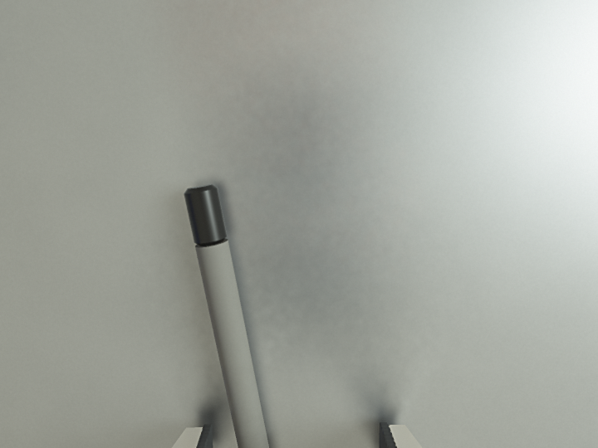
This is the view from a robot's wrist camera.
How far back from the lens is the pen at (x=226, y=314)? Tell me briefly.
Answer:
Close to 10.1 cm.
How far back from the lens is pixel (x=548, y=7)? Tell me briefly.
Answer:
Looks like 9.5 cm.
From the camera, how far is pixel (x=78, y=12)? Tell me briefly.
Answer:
It's 9.6 cm away.
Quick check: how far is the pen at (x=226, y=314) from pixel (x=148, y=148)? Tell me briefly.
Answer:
My estimate is 4.4 cm.
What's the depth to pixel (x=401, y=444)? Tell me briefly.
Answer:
That's 10.3 cm.
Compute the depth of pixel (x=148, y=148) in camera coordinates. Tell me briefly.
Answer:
It's about 10.1 cm away.
